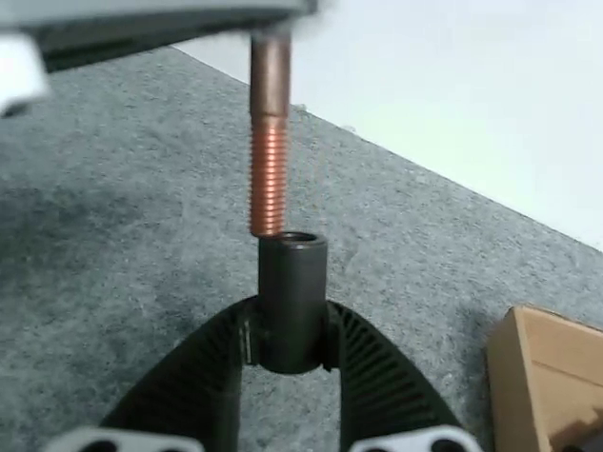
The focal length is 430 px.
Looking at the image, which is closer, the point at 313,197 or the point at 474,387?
the point at 474,387

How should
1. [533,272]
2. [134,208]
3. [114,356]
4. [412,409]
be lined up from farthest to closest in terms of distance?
[533,272] > [134,208] > [114,356] > [412,409]

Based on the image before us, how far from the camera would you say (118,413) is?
0.078 m

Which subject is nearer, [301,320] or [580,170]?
[301,320]

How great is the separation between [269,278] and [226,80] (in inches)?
17.24

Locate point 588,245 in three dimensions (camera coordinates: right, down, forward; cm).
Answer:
(27.8, 1.9, 41.0)

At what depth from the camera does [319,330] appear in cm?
12.0

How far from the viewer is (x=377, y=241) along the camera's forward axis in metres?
0.337

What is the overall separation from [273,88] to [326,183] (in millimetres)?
277

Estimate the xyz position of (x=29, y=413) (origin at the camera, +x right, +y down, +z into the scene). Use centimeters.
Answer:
(-11.6, 8.0, 18.6)

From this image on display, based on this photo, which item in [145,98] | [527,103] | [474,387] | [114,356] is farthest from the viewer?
[145,98]

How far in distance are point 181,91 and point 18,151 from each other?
181 millimetres

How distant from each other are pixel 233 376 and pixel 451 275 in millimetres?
264

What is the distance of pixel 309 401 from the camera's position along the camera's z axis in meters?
0.219

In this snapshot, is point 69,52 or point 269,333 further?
point 269,333

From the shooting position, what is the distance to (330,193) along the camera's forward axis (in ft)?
1.222

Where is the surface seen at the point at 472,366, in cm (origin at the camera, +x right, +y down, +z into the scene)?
(10.5, 8.7, 26.2)

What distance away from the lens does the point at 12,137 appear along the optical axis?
1.080ft

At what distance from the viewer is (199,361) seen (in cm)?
9.6

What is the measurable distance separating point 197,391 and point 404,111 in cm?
40.5

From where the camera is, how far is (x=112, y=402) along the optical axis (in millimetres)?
198

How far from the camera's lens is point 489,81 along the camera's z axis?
39.0 cm

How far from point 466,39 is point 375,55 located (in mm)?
87
